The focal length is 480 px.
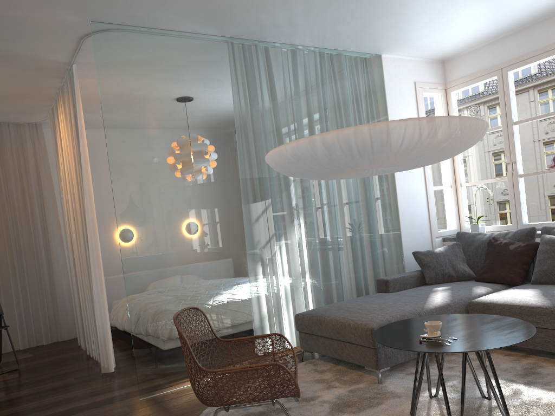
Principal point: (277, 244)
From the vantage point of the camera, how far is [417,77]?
17.1 ft

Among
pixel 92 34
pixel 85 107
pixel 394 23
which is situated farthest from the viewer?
pixel 85 107

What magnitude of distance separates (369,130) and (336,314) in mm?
1632

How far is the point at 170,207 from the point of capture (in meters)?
3.72

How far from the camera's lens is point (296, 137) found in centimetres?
436

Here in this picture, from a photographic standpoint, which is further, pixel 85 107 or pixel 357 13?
pixel 85 107

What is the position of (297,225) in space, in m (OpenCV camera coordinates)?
(0.18, -0.17, 4.34)

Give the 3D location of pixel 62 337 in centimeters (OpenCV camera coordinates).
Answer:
(-268, 116, 598)

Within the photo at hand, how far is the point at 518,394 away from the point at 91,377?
347cm

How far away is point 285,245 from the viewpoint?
14.0ft

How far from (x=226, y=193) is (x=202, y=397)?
1852 millimetres

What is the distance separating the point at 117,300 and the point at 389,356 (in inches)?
158

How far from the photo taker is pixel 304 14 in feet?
12.4

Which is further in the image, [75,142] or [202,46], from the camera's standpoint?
[75,142]

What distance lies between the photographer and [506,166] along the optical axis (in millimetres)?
4886

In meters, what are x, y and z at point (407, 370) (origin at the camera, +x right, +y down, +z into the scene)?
(0.94, 0.92, 3.46)

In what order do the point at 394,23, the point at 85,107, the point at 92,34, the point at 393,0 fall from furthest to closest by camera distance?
1. the point at 85,107
2. the point at 394,23
3. the point at 393,0
4. the point at 92,34

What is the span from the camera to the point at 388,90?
4.98 m

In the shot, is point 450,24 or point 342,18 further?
point 450,24

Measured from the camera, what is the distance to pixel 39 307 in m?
5.86

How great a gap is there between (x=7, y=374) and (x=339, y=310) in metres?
3.45

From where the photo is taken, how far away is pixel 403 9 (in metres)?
3.90

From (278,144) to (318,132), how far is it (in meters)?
0.47
